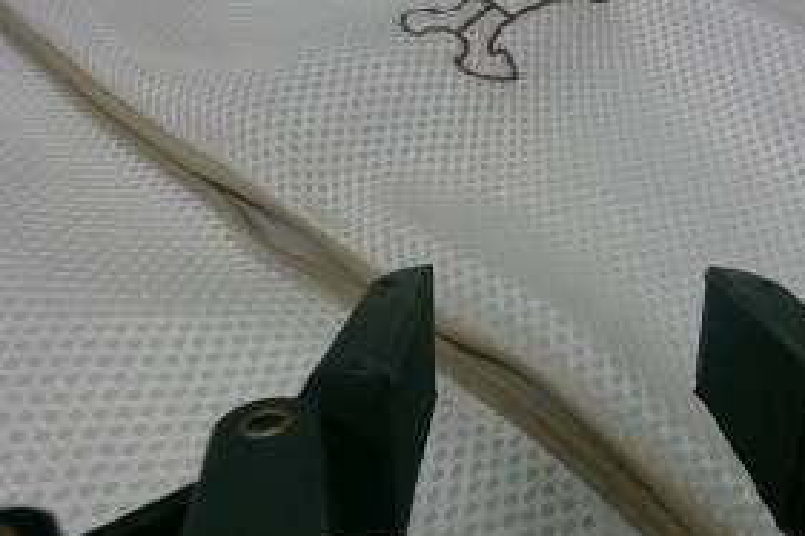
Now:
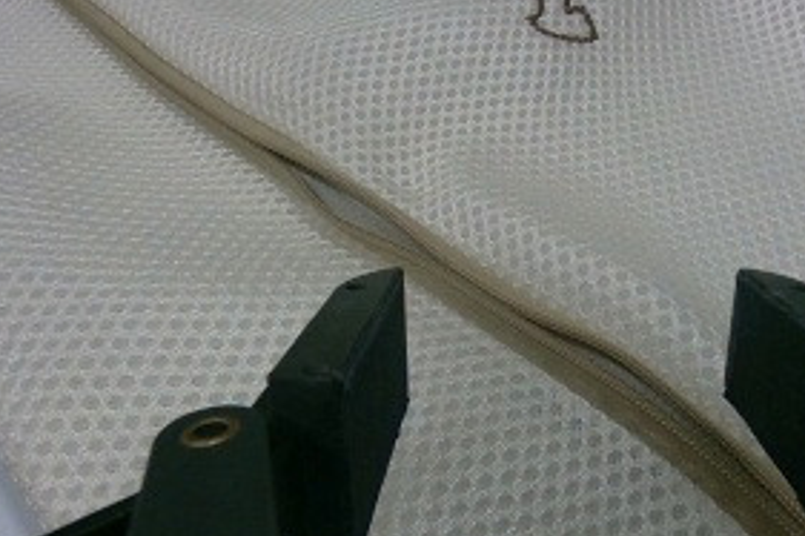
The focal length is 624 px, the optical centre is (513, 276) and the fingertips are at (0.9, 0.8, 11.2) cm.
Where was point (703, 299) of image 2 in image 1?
[599, 317]
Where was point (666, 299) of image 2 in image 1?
[564, 317]
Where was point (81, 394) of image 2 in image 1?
[18, 409]
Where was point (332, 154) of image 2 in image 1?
[267, 185]
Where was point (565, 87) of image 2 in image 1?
[487, 123]
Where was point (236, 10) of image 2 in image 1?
[179, 45]
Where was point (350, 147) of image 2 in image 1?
[284, 178]
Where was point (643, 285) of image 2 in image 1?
[544, 304]
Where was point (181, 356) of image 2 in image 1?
[117, 373]
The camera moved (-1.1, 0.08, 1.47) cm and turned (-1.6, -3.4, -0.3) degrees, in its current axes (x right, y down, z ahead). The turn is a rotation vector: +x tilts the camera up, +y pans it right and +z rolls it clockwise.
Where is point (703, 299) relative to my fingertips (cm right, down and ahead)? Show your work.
In image 1: (599, 317)
Lens distortion: small
With the camera's turn undone = (599, 317) rotated by (1.6, 3.4, 0.3) degrees = (637, 300)
Parallax in x = 637 − 703 = -66 px
Pixels from centre = 637 − 513 = 124 px
Depth = (focal length × move right − pixels from centre × move ahead) ÷ parallax = (624 × (-1.1) − 124 × 1.47) ÷ (-66) = (-686.4 − 182.28) ÷ (-66) = -868.68 ÷ (-66) = 13.2 cm
Right of the camera = (x − centre x) × depth ÷ focal length = (703 − 513) × 13.2 ÷ 624 = 4.0 cm
Down from the camera = (y − centre y) × depth ÷ focal length = (299 − 276) × 13.2 ÷ 624 = 0.5 cm
From the fingertips = (right, down, depth) − fingertips = (4.0, 0.5, 13.2) − (0.9, 0.8, 11.2) = (3.1, -0.3, 2.0) cm
Would closing now pinch that exact spot? no
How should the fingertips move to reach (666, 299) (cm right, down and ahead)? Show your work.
In image 1: (564, 317)
Lens distortion: small
With the camera's turn undone = (564, 317) rotated by (1.6, 3.4, 0.3) degrees = (601, 300)
Parallax in x = 601 − 666 = -65 px
Pixels from centre = 601 − 513 = 88 px
Depth = (focal length × move right − pixels from centre × move ahead) ÷ parallax = (624 × (-1.1) − 88 × 1.47) ÷ (-65) = (-686.4 − 129.36) ÷ (-65) = -815.76 ÷ (-65) = 12.6 cm
Right of the camera = (x − centre x) × depth ÷ focal length = (666 − 513) × 12.6 ÷ 624 = 3.1 cm
Down from the camera = (y − centre y) × depth ÷ focal length = (299 − 276) × 12.6 ÷ 624 = 0.5 cm
From the fingertips = (right, down, depth) − fingertips = (3.1, 0.5, 12.6) − (0.9, 0.8, 11.2) = (2.2, -0.3, 1.4) cm
Would closing now pinch that exact spot? maybe
